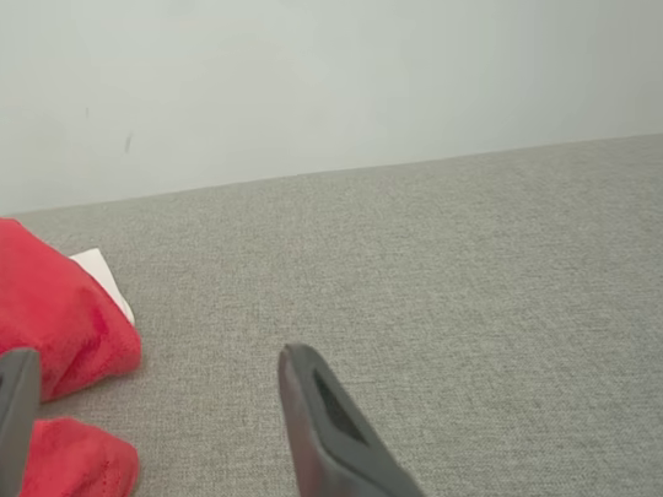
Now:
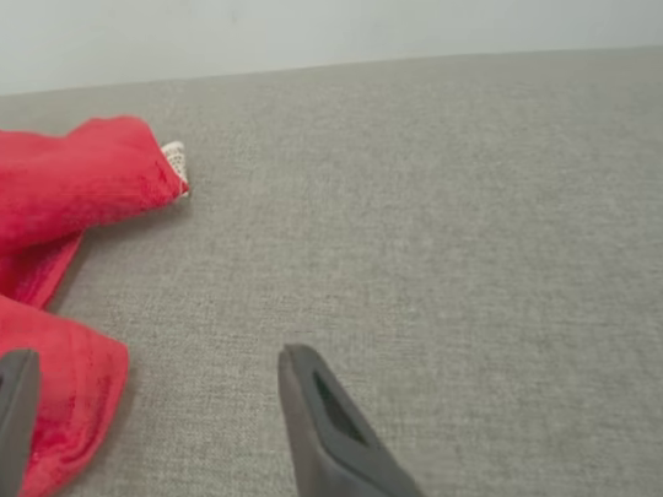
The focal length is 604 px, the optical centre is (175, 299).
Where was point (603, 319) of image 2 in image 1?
[374, 378]
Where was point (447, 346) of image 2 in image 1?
[263, 409]
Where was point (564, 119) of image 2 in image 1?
[367, 226]
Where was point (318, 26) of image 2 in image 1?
[199, 151]
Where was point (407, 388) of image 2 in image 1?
[232, 443]
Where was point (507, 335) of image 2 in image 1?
hidden
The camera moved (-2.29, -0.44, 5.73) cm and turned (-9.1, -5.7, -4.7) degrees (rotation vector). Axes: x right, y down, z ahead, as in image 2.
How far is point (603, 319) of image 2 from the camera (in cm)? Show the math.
In image 1: (374, 378)
Lens distortion: too large to triangulate
Depth by eye ~ 16.7 cm
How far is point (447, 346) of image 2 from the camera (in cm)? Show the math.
In image 1: (263, 409)
Lens distortion: small
Without the rotation = (263, 409) rotated by (9.1, 5.7, 4.7) degrees = (318, 322)
Shift in x = 318 - 447 = -129 px
Pixels from centre = 318 - 175 = 143 px
Depth = (focal length * move right - pixels from centre * move ahead) / shift = (604 * (-2.29) - 143 * 5.73) / (-129) = (-1383.16 - 819.39) / (-129) = -2202.55 / (-129) = 17.1 cm
